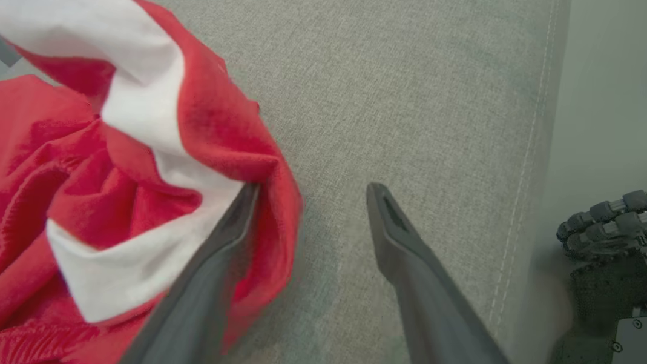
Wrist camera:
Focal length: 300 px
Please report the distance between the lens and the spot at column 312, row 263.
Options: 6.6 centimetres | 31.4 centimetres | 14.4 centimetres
14.4 centimetres
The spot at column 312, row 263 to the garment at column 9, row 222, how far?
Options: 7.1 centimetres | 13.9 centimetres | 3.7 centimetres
13.9 centimetres
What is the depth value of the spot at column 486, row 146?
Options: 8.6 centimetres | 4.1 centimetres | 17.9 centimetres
17.9 centimetres
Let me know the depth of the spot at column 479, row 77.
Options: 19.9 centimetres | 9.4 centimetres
19.9 centimetres
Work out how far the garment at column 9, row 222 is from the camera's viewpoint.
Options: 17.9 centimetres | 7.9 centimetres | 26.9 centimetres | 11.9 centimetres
11.9 centimetres
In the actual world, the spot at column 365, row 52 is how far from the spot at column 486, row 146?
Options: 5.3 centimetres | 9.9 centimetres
9.9 centimetres
